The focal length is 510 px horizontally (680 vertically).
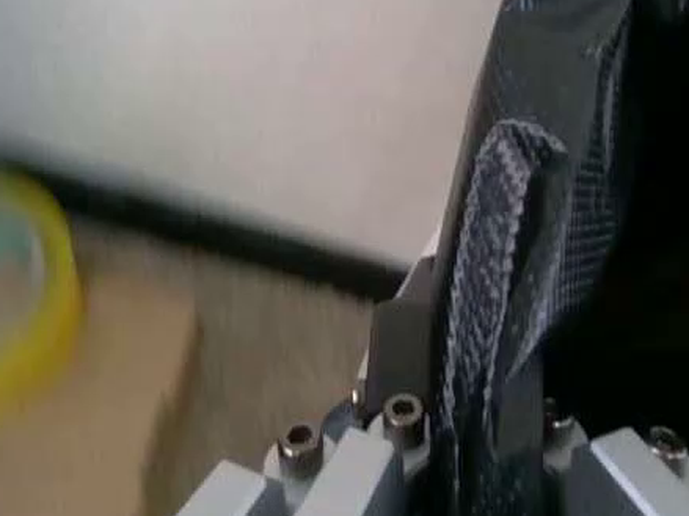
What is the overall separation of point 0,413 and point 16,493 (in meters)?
0.041

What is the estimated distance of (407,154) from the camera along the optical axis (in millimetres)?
432

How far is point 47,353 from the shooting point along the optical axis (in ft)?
1.152

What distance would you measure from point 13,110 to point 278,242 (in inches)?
9.16

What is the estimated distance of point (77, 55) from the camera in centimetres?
42.0

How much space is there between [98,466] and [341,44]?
271 millimetres

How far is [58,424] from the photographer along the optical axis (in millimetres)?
340

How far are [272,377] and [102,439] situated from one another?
145 millimetres

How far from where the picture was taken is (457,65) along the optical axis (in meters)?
0.382

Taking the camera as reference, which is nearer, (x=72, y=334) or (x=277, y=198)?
(x=72, y=334)

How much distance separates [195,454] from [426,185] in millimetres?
253

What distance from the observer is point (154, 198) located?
49.3 centimetres

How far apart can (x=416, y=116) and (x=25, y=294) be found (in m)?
0.290

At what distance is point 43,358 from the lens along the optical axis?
349 mm

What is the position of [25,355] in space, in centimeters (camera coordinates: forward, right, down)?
(34.2, -20.1, 4.7)

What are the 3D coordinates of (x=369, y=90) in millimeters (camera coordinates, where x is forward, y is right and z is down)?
(403, 21, -98)

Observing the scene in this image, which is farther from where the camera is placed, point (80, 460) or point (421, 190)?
point (421, 190)

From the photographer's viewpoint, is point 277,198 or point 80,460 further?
point 277,198

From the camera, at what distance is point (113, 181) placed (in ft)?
1.607

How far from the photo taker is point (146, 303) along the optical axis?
394mm

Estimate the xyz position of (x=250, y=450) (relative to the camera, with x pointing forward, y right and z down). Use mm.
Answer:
(420, -75, 119)
